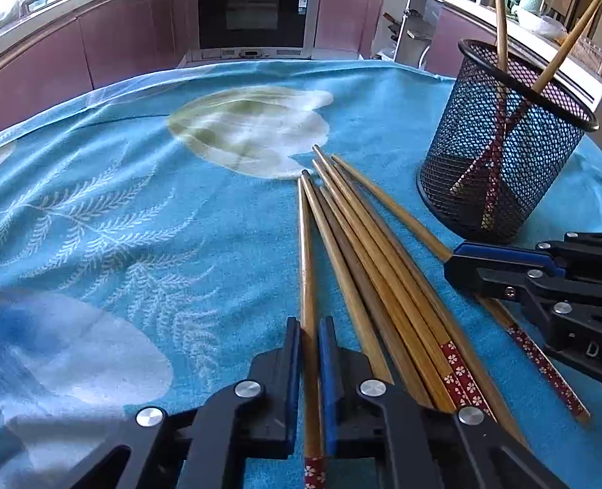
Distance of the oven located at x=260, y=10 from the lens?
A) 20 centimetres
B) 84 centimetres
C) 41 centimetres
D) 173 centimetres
D
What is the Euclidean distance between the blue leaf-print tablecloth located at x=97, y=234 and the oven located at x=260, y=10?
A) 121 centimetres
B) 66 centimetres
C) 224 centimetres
C
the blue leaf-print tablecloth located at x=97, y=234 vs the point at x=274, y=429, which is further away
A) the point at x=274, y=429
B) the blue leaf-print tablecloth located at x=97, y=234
B
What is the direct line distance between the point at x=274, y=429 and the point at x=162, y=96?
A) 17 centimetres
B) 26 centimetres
B
